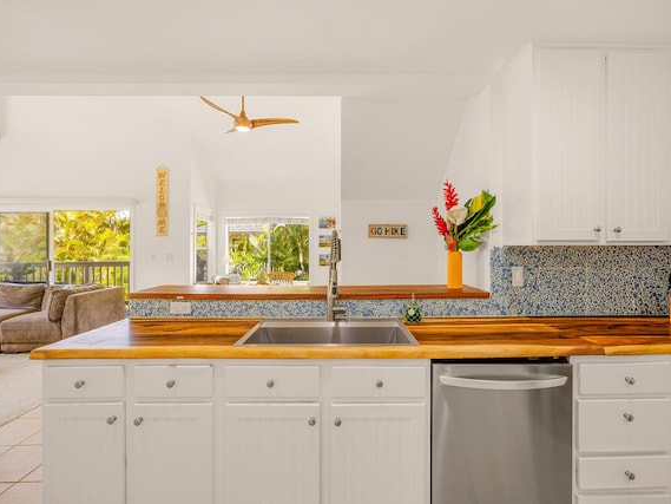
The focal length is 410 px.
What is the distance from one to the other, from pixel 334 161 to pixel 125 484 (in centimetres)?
679

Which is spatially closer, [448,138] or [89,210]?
[448,138]

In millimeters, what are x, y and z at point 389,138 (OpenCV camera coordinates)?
(437, -906, 3241)

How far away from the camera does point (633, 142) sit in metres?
2.06

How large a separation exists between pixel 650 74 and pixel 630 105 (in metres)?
0.19

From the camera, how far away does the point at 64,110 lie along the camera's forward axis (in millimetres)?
6687

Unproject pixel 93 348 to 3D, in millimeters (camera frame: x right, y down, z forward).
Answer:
(-1002, 402, 1733)

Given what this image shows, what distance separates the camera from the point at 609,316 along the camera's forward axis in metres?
2.34

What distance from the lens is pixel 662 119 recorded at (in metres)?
2.06

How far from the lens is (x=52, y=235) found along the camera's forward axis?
7.03 meters

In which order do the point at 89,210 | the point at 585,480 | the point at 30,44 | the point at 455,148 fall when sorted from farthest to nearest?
the point at 89,210 > the point at 455,148 > the point at 30,44 > the point at 585,480

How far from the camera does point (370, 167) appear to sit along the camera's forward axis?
3533 millimetres

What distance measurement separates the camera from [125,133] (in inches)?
275

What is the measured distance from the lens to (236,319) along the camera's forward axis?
7.80 ft

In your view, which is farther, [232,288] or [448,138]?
[448,138]

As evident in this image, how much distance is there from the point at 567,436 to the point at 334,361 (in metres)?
1.03

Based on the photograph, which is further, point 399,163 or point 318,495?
point 399,163

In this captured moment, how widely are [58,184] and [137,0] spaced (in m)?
6.41

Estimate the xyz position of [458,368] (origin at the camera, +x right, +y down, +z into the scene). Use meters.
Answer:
(0.51, 0.49, 1.68)

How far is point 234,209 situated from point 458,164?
608cm

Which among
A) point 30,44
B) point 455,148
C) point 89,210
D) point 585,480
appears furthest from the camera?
point 89,210

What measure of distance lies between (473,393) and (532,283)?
39.8 inches

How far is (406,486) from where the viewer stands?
1.67 m
